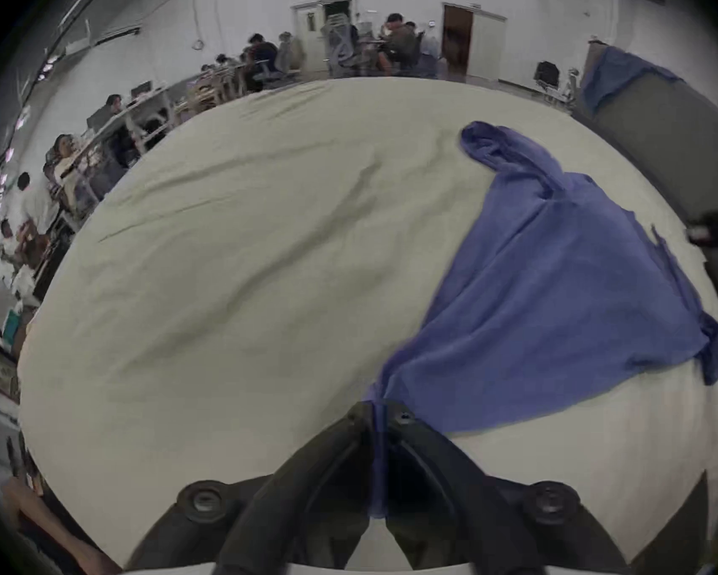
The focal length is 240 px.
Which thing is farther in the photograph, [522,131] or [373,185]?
[522,131]

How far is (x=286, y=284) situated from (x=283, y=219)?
3.34 inches

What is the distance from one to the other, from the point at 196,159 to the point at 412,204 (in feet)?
1.58

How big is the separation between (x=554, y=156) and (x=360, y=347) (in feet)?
1.71

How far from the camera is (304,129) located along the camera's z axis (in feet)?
1.30

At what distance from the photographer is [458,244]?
0.21m

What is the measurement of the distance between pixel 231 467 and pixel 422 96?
0.83m

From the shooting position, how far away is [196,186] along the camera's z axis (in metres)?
0.32

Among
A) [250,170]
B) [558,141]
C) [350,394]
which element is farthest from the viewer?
[558,141]

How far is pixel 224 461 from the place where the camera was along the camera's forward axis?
12.0 centimetres

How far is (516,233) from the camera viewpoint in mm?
213

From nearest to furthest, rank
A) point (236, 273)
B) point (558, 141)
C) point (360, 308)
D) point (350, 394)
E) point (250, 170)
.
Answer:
1. point (350, 394)
2. point (360, 308)
3. point (236, 273)
4. point (250, 170)
5. point (558, 141)

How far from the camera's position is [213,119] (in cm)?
63.6

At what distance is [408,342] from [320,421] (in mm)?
79

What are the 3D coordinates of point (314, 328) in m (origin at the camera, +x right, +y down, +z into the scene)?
(-0.032, 0.029, 0.170)

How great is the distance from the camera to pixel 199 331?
0.570ft

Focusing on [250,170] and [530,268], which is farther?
[250,170]

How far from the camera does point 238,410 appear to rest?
139 millimetres

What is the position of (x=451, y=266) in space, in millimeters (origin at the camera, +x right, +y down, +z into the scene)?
(79, -18, 196)

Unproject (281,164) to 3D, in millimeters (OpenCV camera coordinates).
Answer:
(-115, -178, 313)

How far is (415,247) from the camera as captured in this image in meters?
0.20

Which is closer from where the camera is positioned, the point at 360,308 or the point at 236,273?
the point at 360,308

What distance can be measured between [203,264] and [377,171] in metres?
0.23
